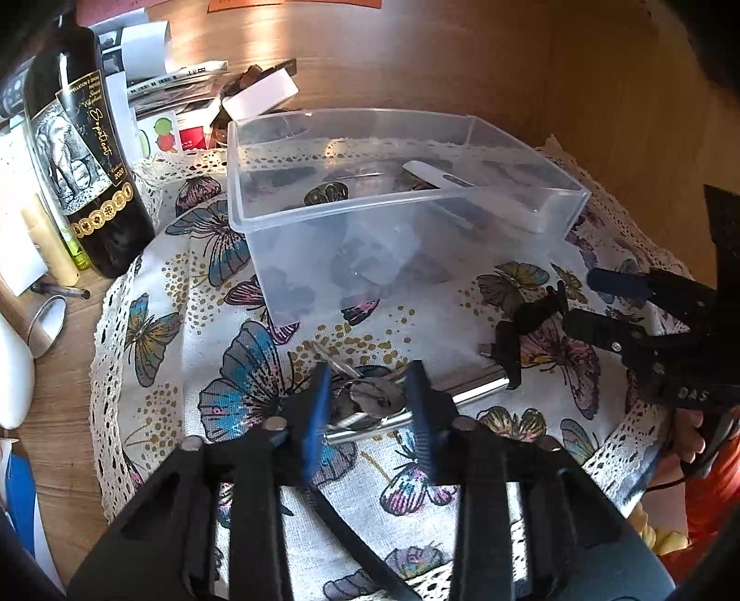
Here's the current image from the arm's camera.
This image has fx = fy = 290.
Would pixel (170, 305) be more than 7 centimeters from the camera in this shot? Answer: yes
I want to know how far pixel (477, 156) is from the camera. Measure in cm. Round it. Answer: Maybe 28 centimeters.
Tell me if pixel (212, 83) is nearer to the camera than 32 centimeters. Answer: yes
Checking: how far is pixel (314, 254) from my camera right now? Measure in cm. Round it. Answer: Roughly 12 centimeters from the viewpoint.
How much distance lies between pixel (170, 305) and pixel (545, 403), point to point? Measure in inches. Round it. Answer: About 9 inches apart.
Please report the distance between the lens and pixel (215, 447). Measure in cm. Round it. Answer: It's roughly 7 centimeters from the lens.
